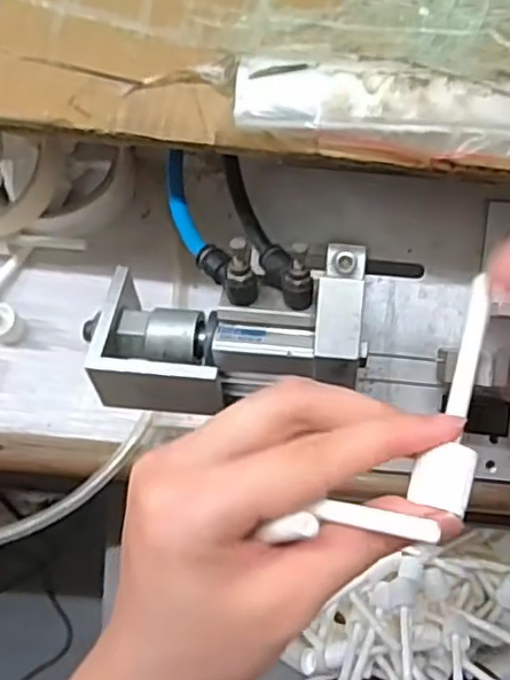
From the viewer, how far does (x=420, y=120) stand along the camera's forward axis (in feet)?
0.900

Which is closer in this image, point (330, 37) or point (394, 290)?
point (330, 37)

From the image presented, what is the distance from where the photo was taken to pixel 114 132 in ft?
1.019

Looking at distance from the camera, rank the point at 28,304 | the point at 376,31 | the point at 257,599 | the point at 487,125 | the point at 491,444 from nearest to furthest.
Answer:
the point at 257,599 < the point at 487,125 < the point at 376,31 < the point at 491,444 < the point at 28,304

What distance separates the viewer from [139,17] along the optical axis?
32.1cm

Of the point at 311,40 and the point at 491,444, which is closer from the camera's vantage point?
the point at 311,40

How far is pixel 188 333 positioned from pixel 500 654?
0.382m

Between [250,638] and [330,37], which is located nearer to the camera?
[250,638]

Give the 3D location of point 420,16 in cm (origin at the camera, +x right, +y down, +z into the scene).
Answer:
(7.3, -14.1, 30.0)

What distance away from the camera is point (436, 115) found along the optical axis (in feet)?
0.898

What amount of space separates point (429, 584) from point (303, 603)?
0.327 metres

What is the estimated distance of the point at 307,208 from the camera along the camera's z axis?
0.374 meters

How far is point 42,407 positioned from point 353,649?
0.847 ft

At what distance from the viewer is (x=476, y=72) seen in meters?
0.281

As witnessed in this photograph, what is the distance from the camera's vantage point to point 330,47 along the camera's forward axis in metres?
0.302

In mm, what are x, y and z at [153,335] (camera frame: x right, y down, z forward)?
(-48, -2, 346)

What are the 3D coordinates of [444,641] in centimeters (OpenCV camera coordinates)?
(13.4, 21.3, 46.6)

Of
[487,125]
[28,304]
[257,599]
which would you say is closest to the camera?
[257,599]

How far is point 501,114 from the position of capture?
270 mm

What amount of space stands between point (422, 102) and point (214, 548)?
0.630ft

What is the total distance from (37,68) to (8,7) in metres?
0.035

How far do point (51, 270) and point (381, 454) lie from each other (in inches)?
12.20

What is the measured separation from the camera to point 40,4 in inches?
13.06
